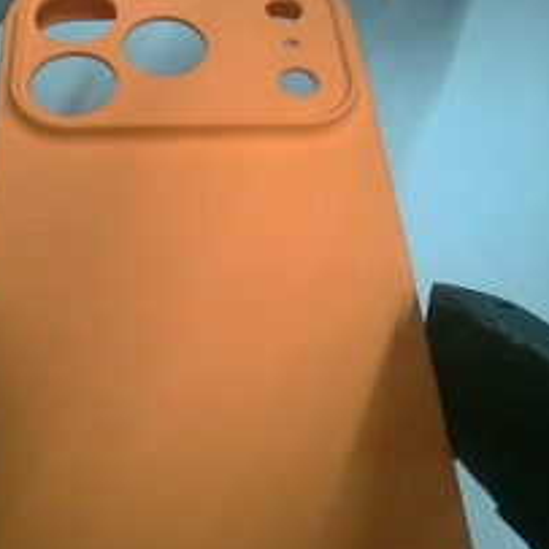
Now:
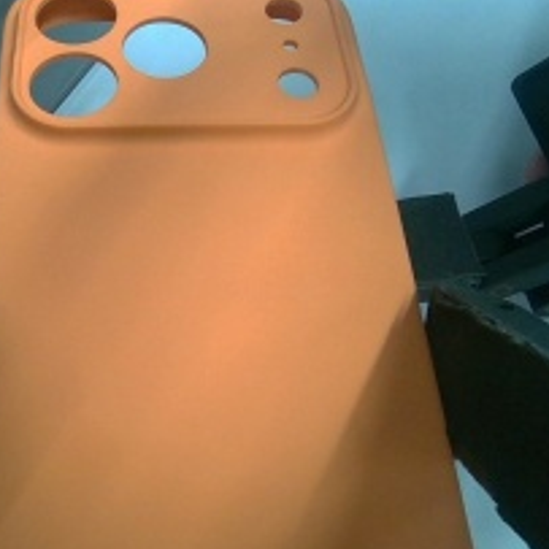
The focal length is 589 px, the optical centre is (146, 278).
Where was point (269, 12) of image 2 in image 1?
moved
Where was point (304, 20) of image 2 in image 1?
moved
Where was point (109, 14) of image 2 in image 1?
moved
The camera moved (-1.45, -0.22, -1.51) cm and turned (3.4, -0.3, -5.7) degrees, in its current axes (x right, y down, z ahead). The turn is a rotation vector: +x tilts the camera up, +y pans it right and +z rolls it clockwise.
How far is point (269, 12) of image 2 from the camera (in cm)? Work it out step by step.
Same point in image 1: it moved, so can't triangulate
Depth ≈ 12.9 cm
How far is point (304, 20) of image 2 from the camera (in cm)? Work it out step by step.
Same point in image 1: it moved, so can't triangulate
Depth ≈ 12.3 cm
